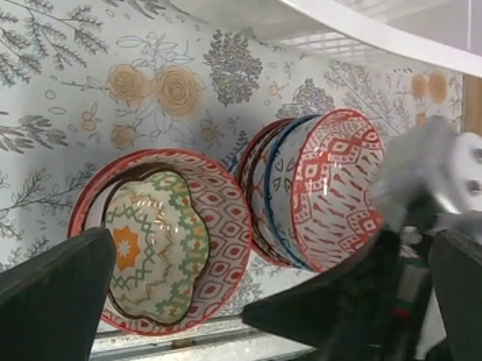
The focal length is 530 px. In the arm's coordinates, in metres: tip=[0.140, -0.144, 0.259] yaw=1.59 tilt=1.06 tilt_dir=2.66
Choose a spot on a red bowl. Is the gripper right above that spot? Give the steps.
Red bowl: pixel (218, 198)
Going straight down, the gripper lands at: (23, 204)
Error right in the picture: about 0.109 m
Error up in the picture: about 0.004 m
Picture right, in the arm's axes = (cos(yaw), sin(yaw)) = (cos(1.59), sin(1.59)) = (-0.019, 1.000)
Picture up, in the arm's axes = (-sin(yaw), cos(yaw)) = (-1.000, -0.019)
Move = error right * picture right + error up * picture up = 0.109 * (-0.019, 1.000) + 0.004 * (-1.000, -0.019) = (-0.006, 0.109) m
Target = tip + move = (0.140, -0.144) + (-0.006, 0.109) = (0.134, -0.035) m
Length of the move = sqrt((-0.006)^2 + 0.109^2) = 0.109 m
Lined up (within 0.02 m)? 0.109 >= 0.02, so no
